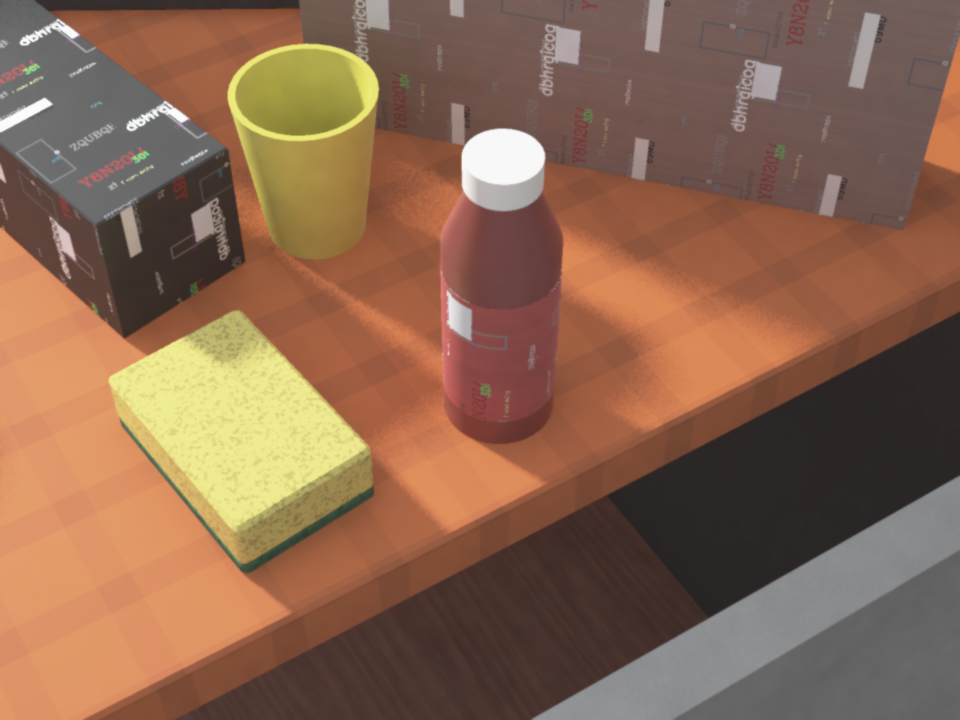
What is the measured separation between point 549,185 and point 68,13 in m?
0.291

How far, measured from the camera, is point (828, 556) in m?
0.458

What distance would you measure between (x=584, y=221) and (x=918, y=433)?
38.8 centimetres

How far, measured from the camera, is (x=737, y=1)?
677 millimetres

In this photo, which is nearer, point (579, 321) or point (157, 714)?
point (157, 714)

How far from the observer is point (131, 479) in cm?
64.8

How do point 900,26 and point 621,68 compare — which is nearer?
point 900,26

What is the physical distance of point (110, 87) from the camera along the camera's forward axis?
0.702 m

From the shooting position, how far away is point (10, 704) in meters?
0.580

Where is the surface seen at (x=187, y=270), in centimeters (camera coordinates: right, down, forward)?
(-13.1, -4.0, 70.3)

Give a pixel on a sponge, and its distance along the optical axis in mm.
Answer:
(243, 439), 622 mm

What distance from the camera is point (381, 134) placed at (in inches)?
31.08

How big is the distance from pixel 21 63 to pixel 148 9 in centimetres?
15.4

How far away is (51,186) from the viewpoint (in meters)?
0.660

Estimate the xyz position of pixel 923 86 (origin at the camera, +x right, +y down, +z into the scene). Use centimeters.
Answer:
(19.2, -11.9, 68.2)

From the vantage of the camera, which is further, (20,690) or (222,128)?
(222,128)

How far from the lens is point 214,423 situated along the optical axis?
0.628m

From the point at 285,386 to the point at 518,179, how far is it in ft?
0.468
